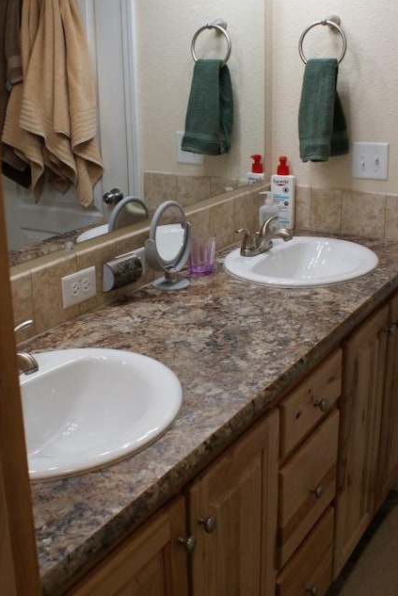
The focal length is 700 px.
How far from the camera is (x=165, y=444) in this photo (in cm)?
113

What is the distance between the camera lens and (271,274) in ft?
7.05

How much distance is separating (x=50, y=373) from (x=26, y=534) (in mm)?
620

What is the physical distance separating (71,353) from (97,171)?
1.68 ft

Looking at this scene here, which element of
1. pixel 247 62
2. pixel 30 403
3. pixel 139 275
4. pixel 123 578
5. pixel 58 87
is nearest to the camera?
pixel 123 578

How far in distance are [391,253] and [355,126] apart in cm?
44

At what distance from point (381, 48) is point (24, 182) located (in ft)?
4.13

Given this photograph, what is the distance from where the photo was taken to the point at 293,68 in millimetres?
2310

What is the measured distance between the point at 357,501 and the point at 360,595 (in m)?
0.26

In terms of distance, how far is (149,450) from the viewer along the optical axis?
1115mm

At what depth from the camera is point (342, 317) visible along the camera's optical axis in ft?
5.45

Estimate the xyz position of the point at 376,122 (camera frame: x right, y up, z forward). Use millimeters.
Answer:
(568, 559, 2217)

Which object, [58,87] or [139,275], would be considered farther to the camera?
[139,275]

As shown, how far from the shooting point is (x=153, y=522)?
1080mm

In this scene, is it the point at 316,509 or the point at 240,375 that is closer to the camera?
the point at 240,375

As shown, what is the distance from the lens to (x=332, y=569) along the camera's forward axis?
6.43ft

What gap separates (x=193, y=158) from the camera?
211 cm

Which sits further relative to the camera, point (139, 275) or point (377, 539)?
point (377, 539)

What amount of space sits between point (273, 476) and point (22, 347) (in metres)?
0.59

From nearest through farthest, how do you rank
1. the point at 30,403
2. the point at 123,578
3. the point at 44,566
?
the point at 44,566
the point at 123,578
the point at 30,403

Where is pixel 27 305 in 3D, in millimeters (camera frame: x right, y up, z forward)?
(-376, -16, 1530)

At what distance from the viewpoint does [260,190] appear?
242 cm

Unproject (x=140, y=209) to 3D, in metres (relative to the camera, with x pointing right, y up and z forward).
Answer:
(-0.16, 0.24, 1.87)
